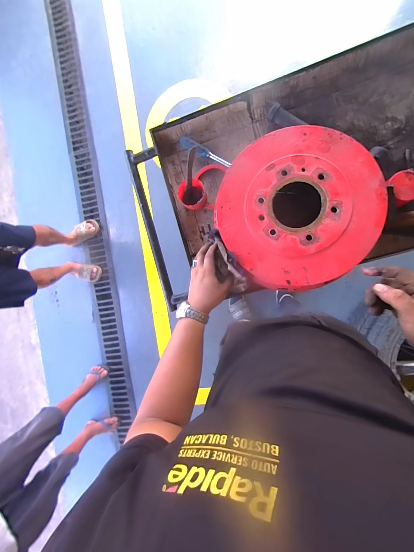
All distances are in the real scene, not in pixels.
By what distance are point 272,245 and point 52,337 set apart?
1917 millimetres

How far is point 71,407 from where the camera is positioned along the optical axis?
1338mm

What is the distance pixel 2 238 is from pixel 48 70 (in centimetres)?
132.4

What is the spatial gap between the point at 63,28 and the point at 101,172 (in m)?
0.998

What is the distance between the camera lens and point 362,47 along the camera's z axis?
48.0 cm

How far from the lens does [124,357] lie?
61.28 inches

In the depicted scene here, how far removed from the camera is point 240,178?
0.461 meters

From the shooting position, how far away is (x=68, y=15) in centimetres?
141.4

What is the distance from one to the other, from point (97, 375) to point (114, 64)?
2016 millimetres

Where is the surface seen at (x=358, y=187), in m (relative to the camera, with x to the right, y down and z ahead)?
(0.286, -0.168, 0.420)

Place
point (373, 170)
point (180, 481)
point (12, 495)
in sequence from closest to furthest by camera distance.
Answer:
point (180, 481) → point (373, 170) → point (12, 495)

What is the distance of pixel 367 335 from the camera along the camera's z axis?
104.7 cm

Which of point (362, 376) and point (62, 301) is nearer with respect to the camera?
point (362, 376)

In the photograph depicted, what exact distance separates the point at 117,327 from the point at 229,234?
4.423 ft

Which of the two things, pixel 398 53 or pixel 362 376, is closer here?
pixel 362 376

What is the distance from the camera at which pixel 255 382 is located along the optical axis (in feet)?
1.014

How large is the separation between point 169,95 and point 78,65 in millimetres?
667

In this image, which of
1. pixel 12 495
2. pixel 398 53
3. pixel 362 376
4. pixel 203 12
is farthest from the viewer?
pixel 203 12

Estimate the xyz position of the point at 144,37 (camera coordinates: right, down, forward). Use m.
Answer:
(-0.393, -1.500, 1.396)

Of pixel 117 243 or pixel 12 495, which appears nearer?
pixel 12 495

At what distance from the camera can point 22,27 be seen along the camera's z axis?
1473mm

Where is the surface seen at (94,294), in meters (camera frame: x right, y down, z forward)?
(-0.787, 0.128, 1.548)

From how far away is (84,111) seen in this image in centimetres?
144.9
